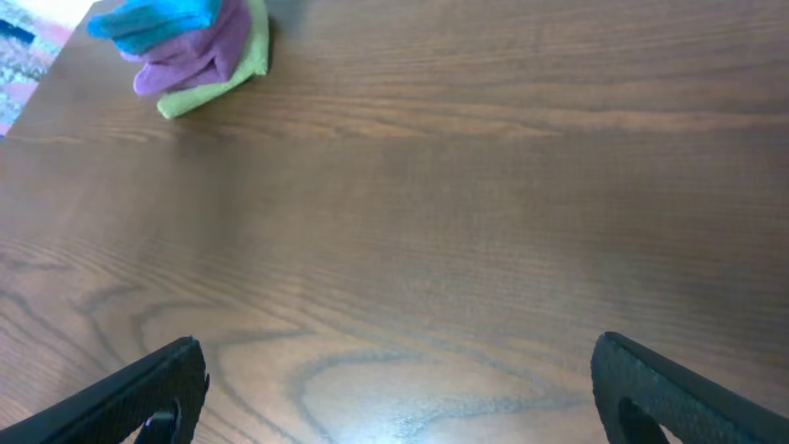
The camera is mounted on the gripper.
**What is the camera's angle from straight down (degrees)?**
33

